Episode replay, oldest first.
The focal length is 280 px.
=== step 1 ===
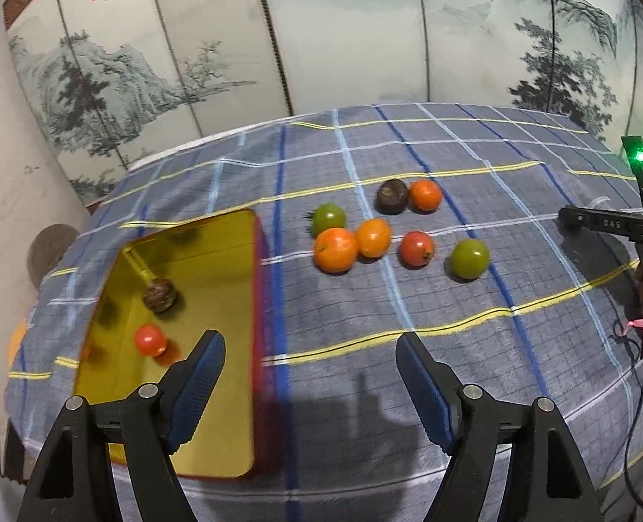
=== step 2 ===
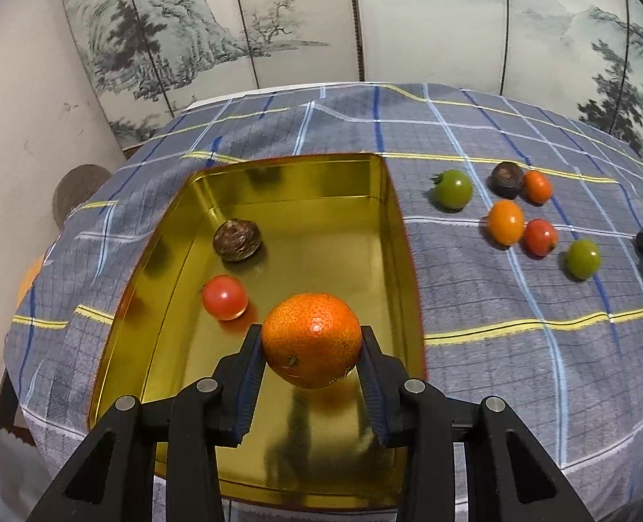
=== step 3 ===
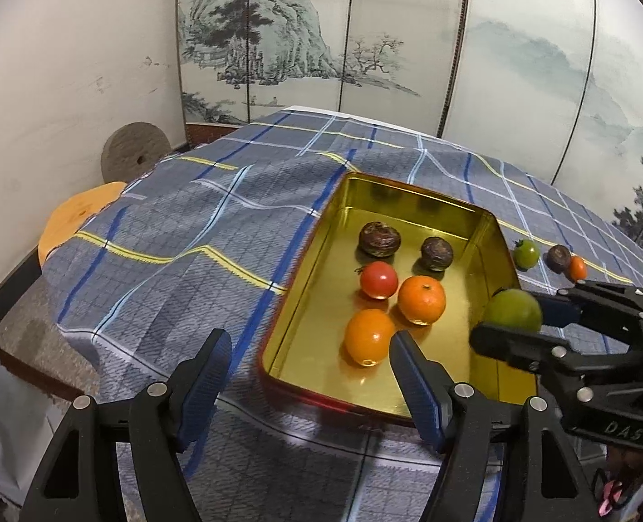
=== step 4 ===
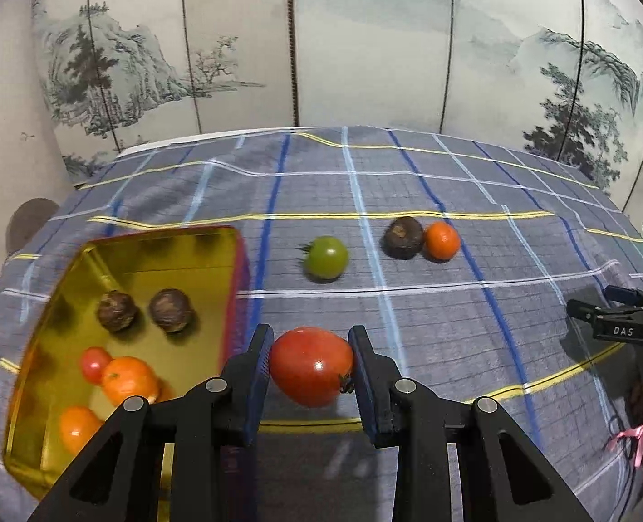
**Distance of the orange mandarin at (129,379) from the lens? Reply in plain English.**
The camera is 135 mm from the orange mandarin at (129,379).

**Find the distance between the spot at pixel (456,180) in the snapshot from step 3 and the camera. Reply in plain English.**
I'd say 424 mm.

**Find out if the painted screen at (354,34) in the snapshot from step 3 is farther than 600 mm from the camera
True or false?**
true

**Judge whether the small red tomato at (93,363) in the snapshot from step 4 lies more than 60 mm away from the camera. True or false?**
true

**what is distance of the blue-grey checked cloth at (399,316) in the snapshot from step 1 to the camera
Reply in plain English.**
It's 216 mm away.

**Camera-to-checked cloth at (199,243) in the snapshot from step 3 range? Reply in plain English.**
235 mm, roughly.

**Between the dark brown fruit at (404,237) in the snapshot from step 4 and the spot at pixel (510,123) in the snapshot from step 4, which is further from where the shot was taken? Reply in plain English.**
I think the spot at pixel (510,123) in the snapshot from step 4.

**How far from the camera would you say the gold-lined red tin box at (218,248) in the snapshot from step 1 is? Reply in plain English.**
Approximately 300 mm.

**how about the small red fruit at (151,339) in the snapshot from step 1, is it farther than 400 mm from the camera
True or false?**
false

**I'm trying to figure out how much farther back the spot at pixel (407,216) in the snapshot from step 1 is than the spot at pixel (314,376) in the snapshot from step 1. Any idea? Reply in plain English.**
103 mm behind.

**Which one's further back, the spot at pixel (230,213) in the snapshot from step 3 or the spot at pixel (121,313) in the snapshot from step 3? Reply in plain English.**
It's the spot at pixel (230,213) in the snapshot from step 3.

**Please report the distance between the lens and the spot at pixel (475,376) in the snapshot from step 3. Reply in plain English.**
It's 184 mm away.

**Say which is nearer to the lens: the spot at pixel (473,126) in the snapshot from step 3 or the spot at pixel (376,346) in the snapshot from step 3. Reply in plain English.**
Should be the spot at pixel (376,346) in the snapshot from step 3.

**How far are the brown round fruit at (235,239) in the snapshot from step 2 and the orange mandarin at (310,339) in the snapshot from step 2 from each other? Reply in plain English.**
Straight line: 133 mm.

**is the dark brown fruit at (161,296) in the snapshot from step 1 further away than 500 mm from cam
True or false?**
false

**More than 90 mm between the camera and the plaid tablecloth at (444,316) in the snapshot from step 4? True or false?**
true

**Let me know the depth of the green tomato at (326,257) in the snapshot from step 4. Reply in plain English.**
Close to 222 mm.

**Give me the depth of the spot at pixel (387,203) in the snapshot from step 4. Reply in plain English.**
That's 329 mm.

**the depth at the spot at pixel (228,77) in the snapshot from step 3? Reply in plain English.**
Depth: 1176 mm.

